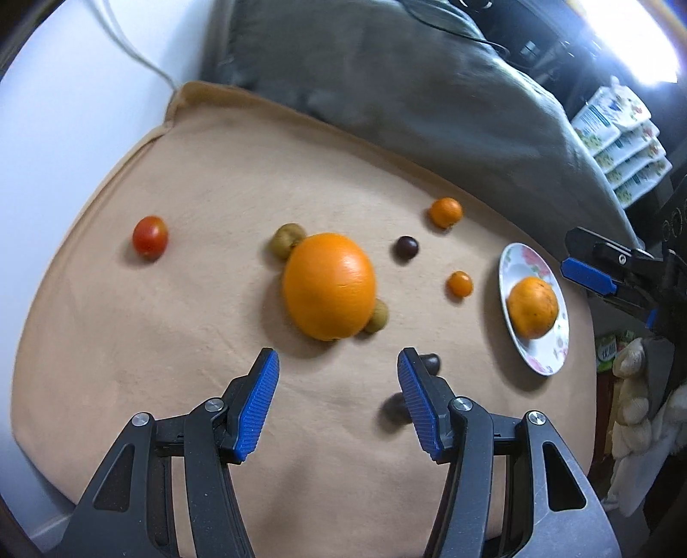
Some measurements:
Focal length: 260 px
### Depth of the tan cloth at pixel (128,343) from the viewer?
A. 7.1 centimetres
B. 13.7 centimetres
B. 13.7 centimetres

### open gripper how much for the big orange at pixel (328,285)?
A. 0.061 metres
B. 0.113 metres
A. 0.061 metres

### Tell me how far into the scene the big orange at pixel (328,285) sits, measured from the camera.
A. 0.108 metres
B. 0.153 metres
B. 0.153 metres

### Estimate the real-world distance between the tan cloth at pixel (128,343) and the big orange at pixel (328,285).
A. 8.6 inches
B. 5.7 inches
B. 5.7 inches

